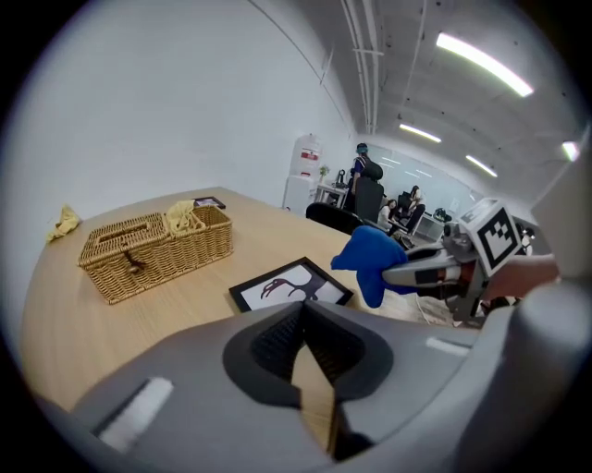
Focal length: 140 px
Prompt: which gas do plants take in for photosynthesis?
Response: carbon dioxide

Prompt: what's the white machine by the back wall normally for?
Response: dispensing drinking water

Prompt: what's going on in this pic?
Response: A fisheye view from a gripper over a wooden table in an office, with a second gripper on the right holding something blue and people in the background.

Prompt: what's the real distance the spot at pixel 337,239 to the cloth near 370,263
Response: Roughly 0.318m

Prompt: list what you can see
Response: A wicker basket, a black-framed picture, a blue cloth-like item, yellowish cloth, two grippers, a water dispenser, ceiling lights and some people.

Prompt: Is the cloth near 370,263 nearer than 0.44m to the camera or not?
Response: Yes

